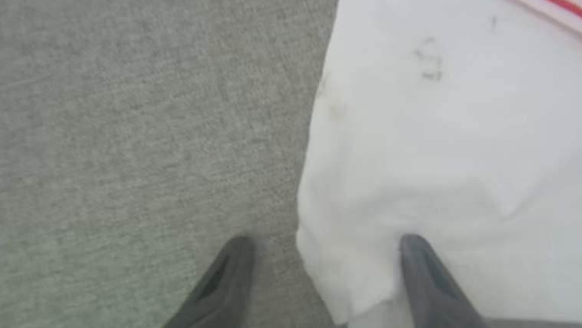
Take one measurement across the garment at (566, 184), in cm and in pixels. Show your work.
Actual size ≈ 8.8 cm
Endpoints: (566, 11), (566, 320)
Size in pixels = 320 − 11 = 309 px
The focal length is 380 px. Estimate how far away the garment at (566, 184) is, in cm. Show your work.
Depth = focal length × actual size ÷ size in pixels = 380 × 8.8 ÷ 309 = 10.8 cm
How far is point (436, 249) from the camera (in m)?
0.102
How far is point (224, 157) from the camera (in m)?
0.101
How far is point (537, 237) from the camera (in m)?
0.100
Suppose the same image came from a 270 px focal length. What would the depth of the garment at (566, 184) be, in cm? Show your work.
Depth = focal length × actual size ÷ size in pixels = 270 × 8.8 ÷ 309 = 7.7 cm
